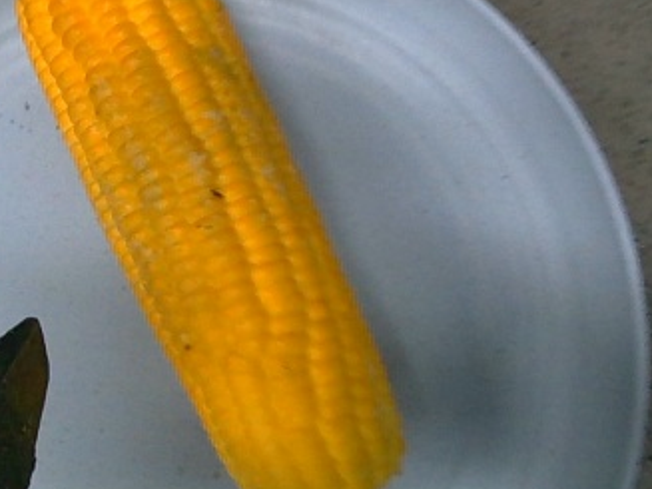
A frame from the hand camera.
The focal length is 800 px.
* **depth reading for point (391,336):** 0.21 metres.
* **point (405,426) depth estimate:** 0.21 metres.
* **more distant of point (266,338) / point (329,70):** Point (329,70).
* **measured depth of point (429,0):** 0.21 metres.
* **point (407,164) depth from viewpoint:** 0.22 metres.
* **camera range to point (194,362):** 0.17 metres.
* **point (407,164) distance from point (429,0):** 0.05 metres.
